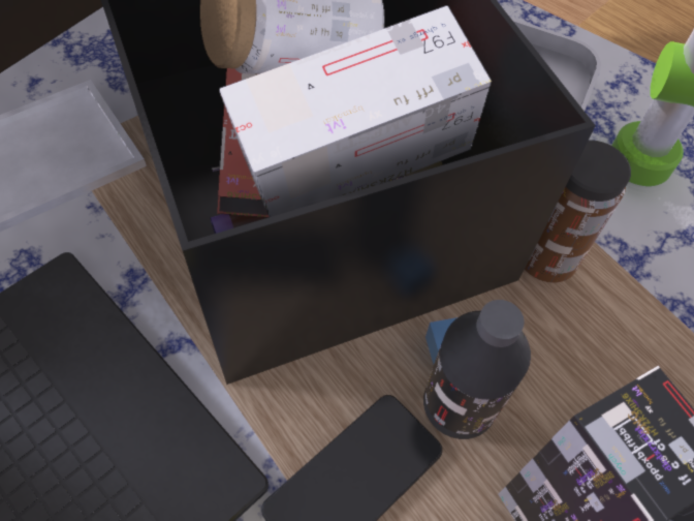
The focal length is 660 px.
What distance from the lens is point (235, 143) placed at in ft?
1.960

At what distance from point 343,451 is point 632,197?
1.383 ft

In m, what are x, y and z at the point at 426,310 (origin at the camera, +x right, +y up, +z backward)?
(0.075, -0.048, -0.630)

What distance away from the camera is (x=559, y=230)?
58.4 centimetres

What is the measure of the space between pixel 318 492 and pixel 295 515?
25 mm

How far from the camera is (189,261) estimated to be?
0.417 metres

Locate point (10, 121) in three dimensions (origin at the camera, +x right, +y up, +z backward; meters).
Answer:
(-0.372, 0.154, -0.742)

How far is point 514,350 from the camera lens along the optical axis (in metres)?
0.466

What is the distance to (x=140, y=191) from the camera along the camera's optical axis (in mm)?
702

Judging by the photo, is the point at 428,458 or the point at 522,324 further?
the point at 428,458

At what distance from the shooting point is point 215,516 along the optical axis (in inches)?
20.58

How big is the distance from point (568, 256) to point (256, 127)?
328mm

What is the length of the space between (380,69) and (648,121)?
1.225 feet

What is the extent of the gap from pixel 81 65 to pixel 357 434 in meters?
0.554

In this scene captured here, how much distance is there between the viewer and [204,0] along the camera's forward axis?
52.0 cm

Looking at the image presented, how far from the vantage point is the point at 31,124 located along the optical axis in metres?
0.742

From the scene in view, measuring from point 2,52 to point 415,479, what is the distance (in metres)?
0.750

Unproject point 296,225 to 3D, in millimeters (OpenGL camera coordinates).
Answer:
(-32, 22, -431)

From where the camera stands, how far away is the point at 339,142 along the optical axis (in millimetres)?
434
